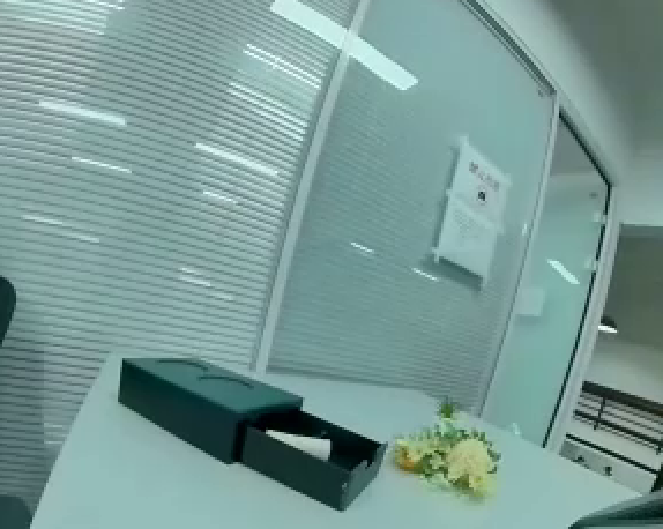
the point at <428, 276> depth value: 131 centimeters
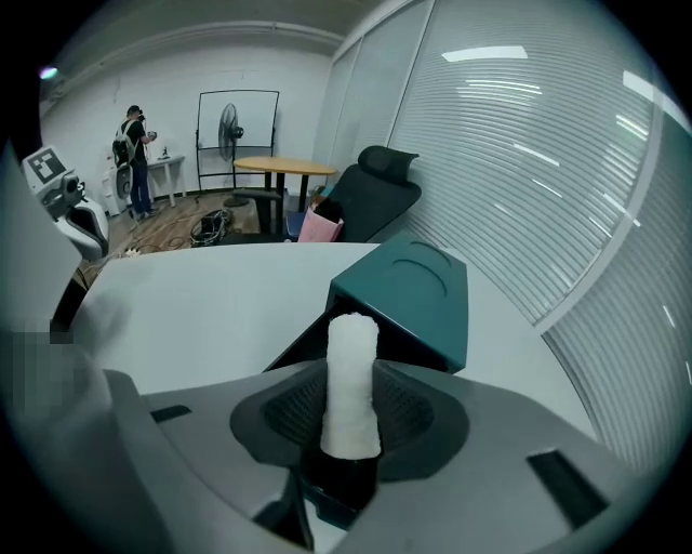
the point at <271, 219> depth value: 181 centimeters
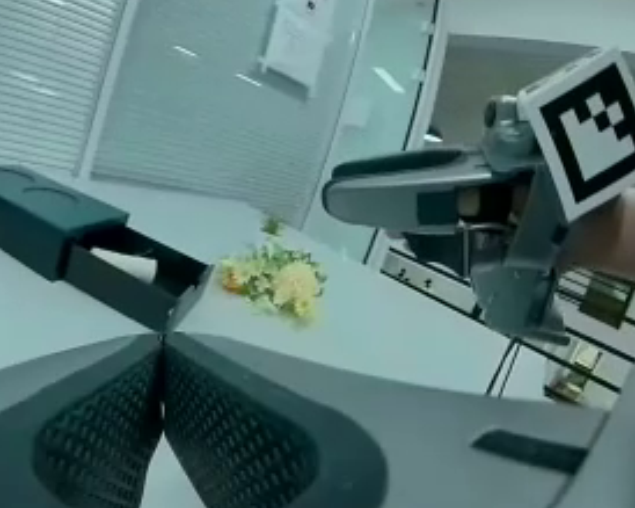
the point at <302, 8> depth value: 123 centimeters
